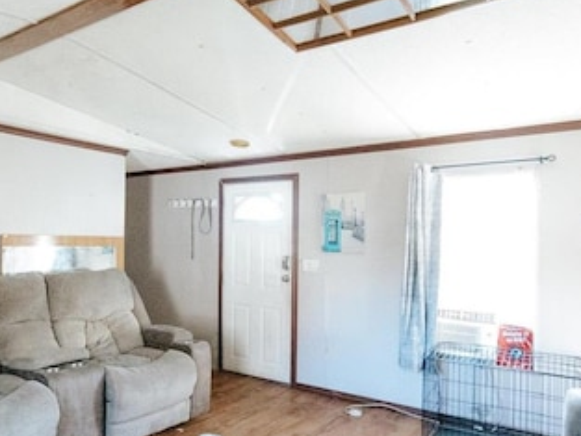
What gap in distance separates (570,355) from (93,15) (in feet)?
11.8

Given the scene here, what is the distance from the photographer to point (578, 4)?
196cm

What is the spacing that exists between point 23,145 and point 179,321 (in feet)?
7.94

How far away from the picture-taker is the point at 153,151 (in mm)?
4691

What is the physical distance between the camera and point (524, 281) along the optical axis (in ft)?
11.1

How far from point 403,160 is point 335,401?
2134 mm

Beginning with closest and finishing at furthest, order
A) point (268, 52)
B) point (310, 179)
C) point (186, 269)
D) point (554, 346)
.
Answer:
point (268, 52) < point (554, 346) < point (310, 179) < point (186, 269)

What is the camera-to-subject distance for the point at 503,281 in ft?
11.4

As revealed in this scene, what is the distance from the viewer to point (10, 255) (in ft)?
11.9

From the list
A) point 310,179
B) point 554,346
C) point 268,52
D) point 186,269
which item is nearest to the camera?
point 268,52

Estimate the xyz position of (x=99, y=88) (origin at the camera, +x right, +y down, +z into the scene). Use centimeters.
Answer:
(-134, -90, 325)

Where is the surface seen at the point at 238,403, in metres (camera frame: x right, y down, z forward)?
(-0.45, 1.58, 3.85)

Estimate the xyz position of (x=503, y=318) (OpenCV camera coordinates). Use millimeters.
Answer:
(1578, 751, 3444)

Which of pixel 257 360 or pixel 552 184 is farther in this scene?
pixel 257 360

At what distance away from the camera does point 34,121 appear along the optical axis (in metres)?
3.62

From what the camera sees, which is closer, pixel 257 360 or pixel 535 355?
pixel 535 355

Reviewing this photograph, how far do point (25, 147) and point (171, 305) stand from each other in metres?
2.28

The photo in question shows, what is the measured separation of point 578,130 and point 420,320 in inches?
67.5

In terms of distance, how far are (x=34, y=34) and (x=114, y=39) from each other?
0.41 metres

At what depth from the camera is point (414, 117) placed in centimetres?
329

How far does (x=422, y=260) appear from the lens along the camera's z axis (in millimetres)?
3568

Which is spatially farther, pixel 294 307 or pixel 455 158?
pixel 294 307

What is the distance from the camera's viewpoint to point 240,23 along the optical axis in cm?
232
